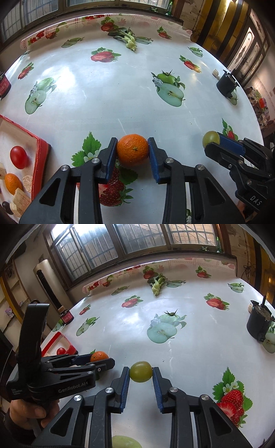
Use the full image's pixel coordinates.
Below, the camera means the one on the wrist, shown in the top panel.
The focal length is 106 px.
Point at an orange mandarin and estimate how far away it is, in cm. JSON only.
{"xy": [133, 150], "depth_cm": 9.8}
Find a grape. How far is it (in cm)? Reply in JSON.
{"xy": [211, 138], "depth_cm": 9.5}
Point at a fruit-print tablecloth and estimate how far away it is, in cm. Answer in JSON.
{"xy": [106, 89], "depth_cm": 17.2}
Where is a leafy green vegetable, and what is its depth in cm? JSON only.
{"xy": [128, 38], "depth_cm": 26.4}
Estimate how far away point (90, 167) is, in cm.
6.9
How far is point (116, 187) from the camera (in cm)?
10.0
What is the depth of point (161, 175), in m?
0.07
